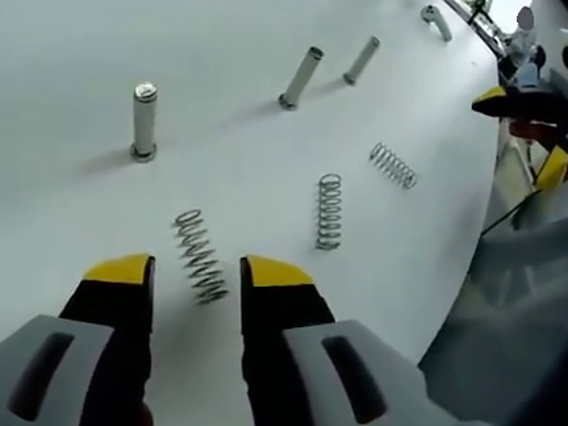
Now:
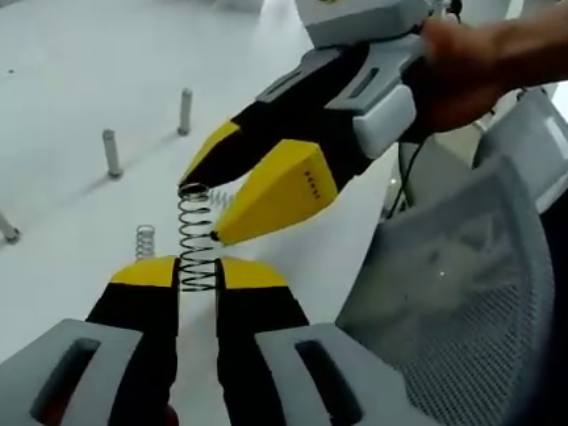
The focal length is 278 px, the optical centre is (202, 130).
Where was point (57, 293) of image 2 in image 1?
[206, 249]
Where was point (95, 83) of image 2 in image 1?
out of view
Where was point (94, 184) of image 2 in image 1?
[260, 109]
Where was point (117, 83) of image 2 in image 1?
[269, 6]
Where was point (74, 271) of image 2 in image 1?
[234, 219]
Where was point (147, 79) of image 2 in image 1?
[300, 13]
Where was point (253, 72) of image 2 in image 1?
[393, 46]
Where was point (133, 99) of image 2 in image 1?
[290, 28]
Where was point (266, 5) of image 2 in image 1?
out of view
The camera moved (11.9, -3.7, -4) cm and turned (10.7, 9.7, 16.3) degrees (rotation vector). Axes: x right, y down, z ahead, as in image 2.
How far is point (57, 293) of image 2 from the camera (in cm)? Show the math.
Match in image 1: (206, 249)
Lens distortion: too large to triangulate
Depth by eye ≈ 17.5 cm
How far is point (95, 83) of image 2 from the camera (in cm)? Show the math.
Match in image 1: out of view, so can't triangulate
Depth by eye ≈ 40.4 cm
